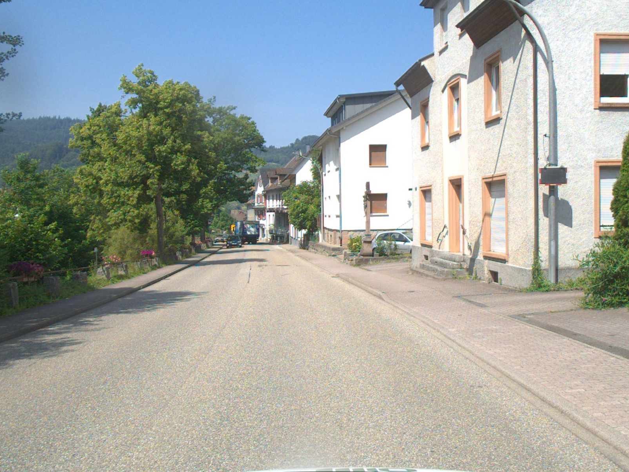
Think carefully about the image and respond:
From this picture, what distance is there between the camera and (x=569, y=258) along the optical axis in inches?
613

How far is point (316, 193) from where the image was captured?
5694cm

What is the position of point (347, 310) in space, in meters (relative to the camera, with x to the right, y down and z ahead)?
(0.69, 1.49, 13.21)

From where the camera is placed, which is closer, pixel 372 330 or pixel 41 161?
pixel 372 330

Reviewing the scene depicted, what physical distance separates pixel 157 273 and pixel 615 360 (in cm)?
2273

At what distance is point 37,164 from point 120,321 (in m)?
42.8

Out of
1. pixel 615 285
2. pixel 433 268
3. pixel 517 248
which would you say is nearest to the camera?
pixel 615 285

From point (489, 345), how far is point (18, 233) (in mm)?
15133

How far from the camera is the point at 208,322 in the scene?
11.5 meters

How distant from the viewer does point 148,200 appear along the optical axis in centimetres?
3730

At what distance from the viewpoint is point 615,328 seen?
30.2 ft

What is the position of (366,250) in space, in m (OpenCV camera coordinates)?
(2.59, 0.71, 31.70)

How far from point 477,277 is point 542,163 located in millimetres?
4527

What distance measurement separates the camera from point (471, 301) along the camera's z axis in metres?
13.8

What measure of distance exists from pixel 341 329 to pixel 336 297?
17.9ft

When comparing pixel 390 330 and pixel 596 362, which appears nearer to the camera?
pixel 596 362

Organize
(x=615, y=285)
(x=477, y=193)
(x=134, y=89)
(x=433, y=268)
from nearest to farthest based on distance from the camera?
(x=615, y=285), (x=477, y=193), (x=433, y=268), (x=134, y=89)

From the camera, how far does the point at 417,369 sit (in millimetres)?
7421

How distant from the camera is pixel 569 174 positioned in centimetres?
1556

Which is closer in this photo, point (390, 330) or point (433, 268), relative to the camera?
point (390, 330)

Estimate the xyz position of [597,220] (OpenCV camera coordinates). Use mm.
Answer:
(7056, -357, 15614)

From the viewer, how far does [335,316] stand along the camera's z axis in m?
12.2

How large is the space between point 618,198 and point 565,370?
5.96 m
